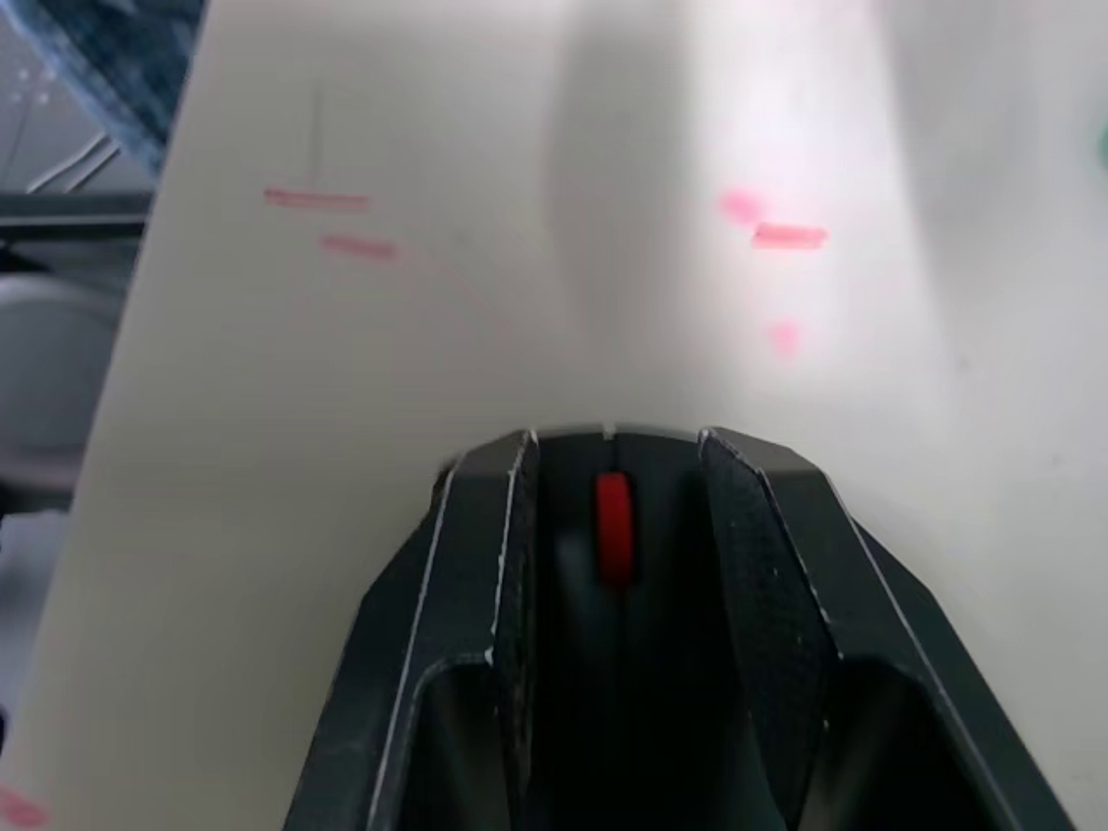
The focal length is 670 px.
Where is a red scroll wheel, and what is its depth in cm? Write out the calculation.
Position in the image: (610, 518)
Endpoints: (615, 471), (615, 586)
Size in pixels = 586 - 471 = 115 px
Real size ~ 1.6 cm
Depth = focal length * real size / size in pixels = 670 * 1.6 / 115 = 9.3 cm
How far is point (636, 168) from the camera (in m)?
0.14
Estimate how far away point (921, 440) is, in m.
0.12
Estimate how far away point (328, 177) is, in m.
0.14
